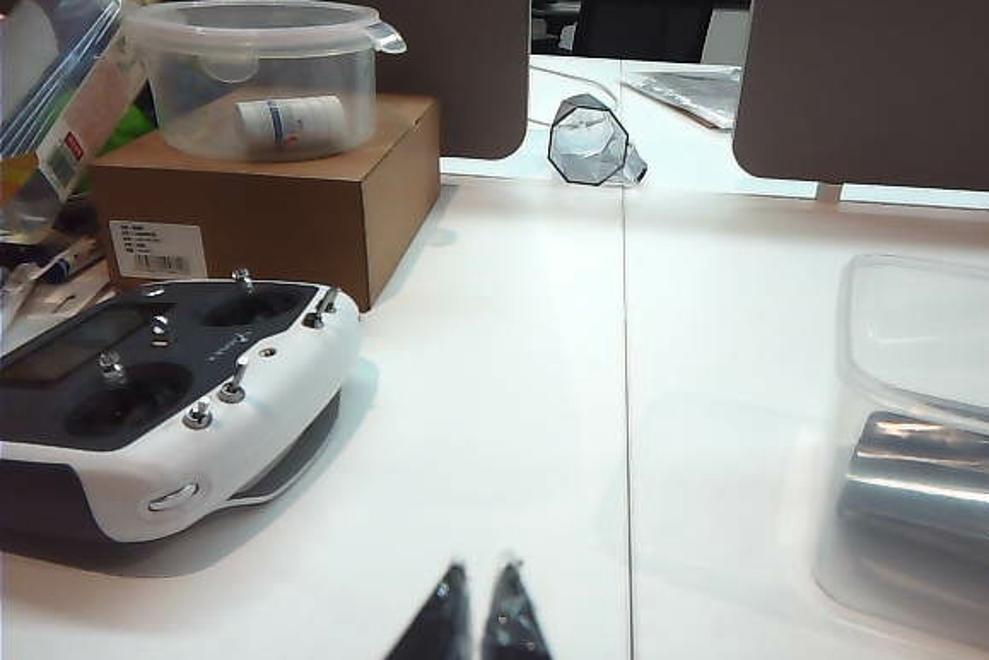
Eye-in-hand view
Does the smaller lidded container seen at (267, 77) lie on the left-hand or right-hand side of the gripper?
left
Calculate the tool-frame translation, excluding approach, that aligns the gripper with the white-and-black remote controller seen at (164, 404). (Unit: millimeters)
left 150 millimeters, down 112 millimeters
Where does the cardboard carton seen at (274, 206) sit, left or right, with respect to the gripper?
left
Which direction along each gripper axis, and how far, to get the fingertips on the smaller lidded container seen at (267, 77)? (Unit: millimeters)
left 171 millimeters, down 39 millimeters, forward 403 millimeters
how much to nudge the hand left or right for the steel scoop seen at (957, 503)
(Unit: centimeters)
right 17.6 centimeters
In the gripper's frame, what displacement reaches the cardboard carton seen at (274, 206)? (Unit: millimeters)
left 169 millimeters, down 108 millimeters, forward 371 millimeters
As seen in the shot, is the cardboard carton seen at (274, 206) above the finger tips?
yes
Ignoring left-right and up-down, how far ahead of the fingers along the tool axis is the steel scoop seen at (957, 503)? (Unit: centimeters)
around 18.3 centimeters
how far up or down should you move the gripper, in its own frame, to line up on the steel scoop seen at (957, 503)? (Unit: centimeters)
down 16.4 centimeters
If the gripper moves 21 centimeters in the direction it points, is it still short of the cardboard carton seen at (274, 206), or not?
yes
